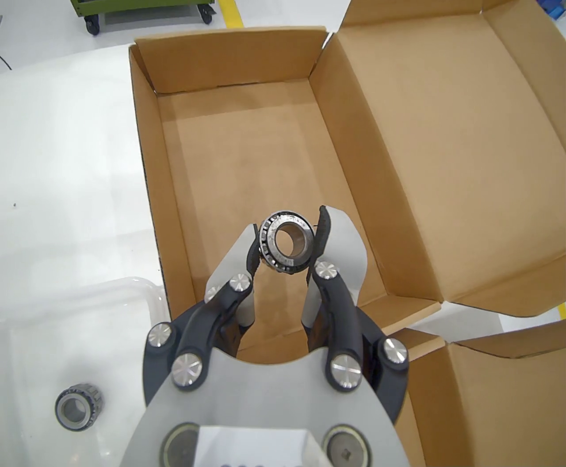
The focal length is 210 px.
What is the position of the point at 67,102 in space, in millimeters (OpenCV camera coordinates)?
(-247, -148, 232)

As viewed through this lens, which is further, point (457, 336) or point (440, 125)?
point (440, 125)

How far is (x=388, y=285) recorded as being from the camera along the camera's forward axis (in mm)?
220

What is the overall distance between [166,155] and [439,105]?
0.940 feet

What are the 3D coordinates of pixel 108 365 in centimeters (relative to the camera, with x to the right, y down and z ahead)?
(-15.4, 12.9, 18.6)

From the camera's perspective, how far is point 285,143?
0.821 feet

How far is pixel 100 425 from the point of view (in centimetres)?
17.4

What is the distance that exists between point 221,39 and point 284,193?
169mm

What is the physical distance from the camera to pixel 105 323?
193 millimetres

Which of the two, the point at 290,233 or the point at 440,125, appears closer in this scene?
the point at 290,233

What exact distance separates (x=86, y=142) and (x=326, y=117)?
281 mm

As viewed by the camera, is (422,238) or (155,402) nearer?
(155,402)

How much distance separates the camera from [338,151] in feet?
0.828

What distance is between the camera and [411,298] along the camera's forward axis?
194 millimetres

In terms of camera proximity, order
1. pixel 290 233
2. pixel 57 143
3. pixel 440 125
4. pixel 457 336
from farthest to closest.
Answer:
pixel 57 143, pixel 440 125, pixel 457 336, pixel 290 233

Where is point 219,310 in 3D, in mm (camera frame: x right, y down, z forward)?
(-20, 31, 77)

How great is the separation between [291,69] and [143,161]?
0.684ft

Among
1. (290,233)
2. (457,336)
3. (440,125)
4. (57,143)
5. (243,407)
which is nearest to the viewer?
(243,407)

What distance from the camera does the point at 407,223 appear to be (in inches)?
7.33

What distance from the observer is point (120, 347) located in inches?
7.49

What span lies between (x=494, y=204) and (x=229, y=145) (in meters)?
0.272

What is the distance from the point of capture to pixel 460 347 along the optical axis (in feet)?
0.507

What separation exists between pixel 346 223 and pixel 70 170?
0.943ft
